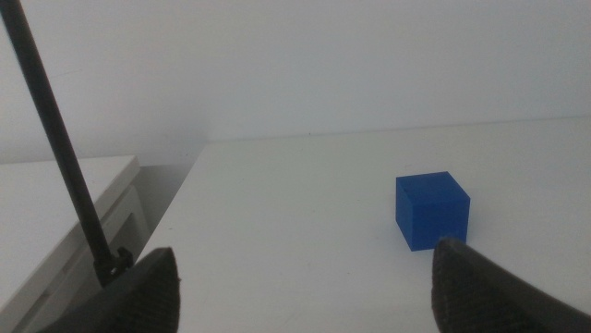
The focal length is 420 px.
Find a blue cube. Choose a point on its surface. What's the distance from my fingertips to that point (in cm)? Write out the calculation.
Where the fingertips would meet: pixel (309, 275), depth ≈ 11.9 cm
Blue cube: pixel (433, 212), depth ≈ 36.6 cm
Ahead = object depth - fingertip depth = 36.6 - 11.9 = 24.7 cm
Right of the fingertips ≈ 11.7 cm
Down from the fingertips ≈ 0.9 cm
Total distance = √(ahead² + right² + down²) = √(24.7² + 11.7² + 0.9²) = 27.3 cm
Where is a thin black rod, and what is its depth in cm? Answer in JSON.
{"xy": [55, 139], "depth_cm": 42.4}
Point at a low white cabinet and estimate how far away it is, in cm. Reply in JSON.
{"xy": [55, 198], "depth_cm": 54.3}
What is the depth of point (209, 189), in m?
0.537
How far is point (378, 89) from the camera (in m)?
0.609
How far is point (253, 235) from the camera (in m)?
0.437
